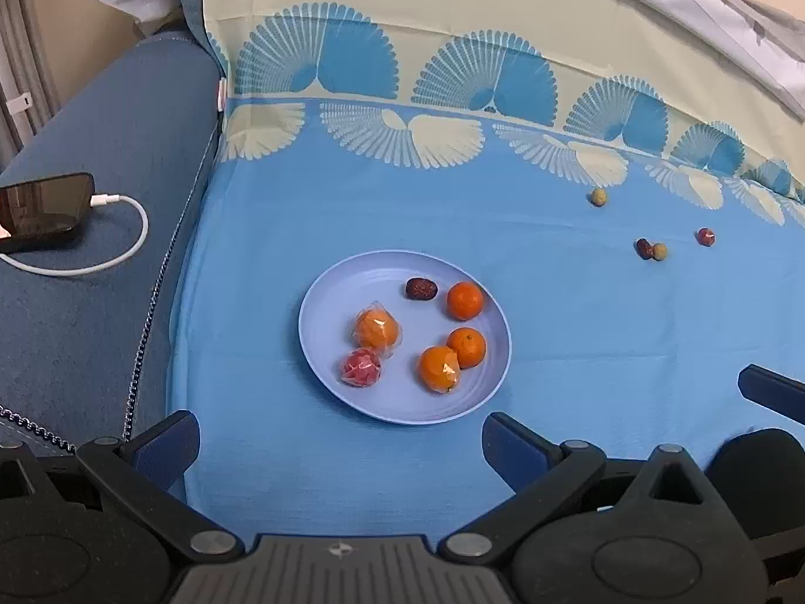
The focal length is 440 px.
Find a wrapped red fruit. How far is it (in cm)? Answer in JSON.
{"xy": [360, 368], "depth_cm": 37.0}
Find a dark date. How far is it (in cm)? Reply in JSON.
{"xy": [420, 289], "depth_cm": 44.6}
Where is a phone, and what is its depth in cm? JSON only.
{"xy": [6, 218], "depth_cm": 25.5}
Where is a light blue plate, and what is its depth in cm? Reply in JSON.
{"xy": [322, 294], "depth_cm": 43.3}
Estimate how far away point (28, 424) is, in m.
0.205
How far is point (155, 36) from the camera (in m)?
0.594
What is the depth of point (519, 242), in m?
0.532
